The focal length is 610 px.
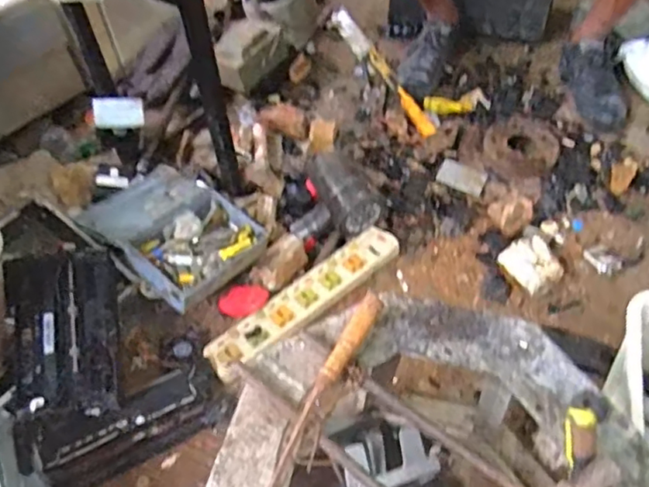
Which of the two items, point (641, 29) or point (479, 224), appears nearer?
point (479, 224)

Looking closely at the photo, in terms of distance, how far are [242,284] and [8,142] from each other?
68.9cm

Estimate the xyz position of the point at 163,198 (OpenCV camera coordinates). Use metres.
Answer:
(-0.295, -0.082, 1.119)

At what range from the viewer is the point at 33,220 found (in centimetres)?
117.3

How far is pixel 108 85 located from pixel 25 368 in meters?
0.64

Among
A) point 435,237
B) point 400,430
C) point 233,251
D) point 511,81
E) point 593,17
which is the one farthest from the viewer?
point 511,81

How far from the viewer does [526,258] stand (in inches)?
42.43

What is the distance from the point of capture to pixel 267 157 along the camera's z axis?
1325 mm

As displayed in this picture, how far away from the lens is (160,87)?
4.654 feet

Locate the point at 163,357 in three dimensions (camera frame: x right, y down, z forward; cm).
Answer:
(-27.5, 19.6, 104.2)

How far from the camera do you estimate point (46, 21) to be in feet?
4.25

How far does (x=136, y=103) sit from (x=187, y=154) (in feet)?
0.51

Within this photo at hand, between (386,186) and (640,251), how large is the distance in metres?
0.49

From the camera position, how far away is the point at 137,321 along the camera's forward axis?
1.09 m

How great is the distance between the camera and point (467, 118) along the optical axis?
1.34m

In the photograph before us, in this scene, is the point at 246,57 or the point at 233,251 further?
the point at 246,57

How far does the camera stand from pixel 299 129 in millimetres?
1360

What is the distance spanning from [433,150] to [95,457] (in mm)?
857

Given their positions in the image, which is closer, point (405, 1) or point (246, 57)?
point (246, 57)

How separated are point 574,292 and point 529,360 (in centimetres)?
50.8

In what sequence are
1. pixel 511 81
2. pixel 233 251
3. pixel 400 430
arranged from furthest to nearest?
pixel 511 81
pixel 233 251
pixel 400 430

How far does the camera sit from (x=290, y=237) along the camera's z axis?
1.14 m

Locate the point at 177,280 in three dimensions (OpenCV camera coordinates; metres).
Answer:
(-0.249, 0.062, 1.028)
